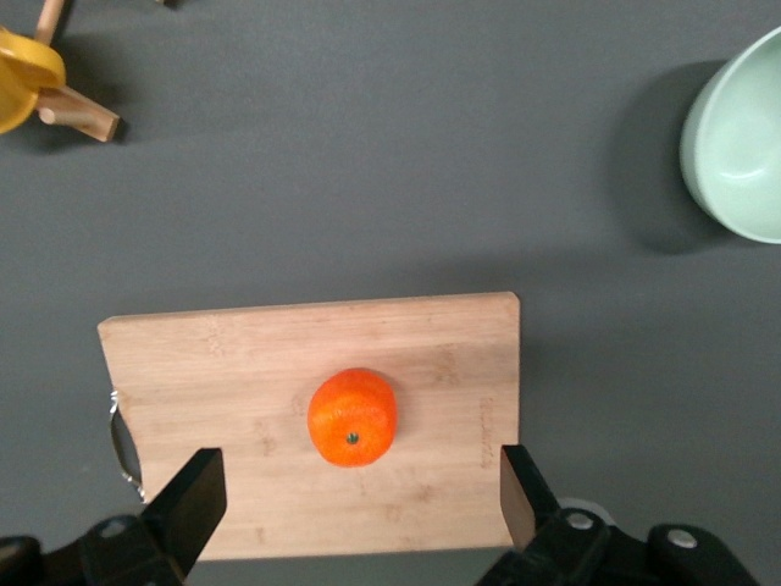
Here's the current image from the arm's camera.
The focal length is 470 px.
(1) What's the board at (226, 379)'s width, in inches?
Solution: ~12.9 inches
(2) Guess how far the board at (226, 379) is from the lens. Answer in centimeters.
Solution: ~38.5 centimeters
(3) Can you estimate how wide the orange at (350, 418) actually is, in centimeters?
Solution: ~6.5 centimeters
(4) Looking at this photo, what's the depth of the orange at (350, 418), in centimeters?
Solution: ~33.3 centimeters
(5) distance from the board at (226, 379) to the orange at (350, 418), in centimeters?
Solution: ~12.0 centimeters
